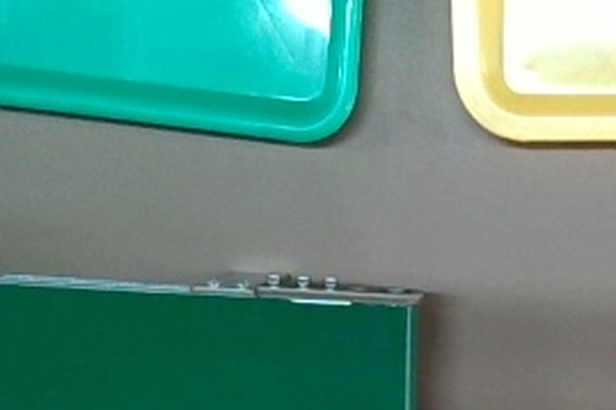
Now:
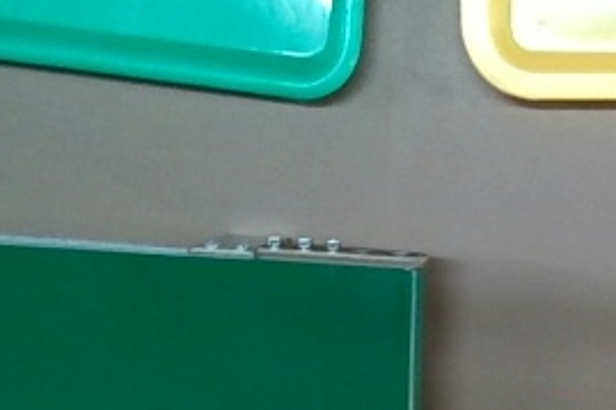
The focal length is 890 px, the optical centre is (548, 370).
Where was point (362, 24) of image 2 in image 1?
[359, 69]
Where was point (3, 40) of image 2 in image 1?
[13, 87]
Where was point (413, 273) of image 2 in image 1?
[408, 310]
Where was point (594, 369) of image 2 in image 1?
[585, 400]
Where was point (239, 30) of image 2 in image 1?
[240, 76]
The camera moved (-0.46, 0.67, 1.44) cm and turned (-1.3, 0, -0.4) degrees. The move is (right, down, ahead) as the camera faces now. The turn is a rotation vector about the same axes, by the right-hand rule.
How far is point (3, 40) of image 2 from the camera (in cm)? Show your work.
Match in image 1: (13, 87)
Lens distortion: too large to triangulate
Depth by eye ≈ 44.8 cm
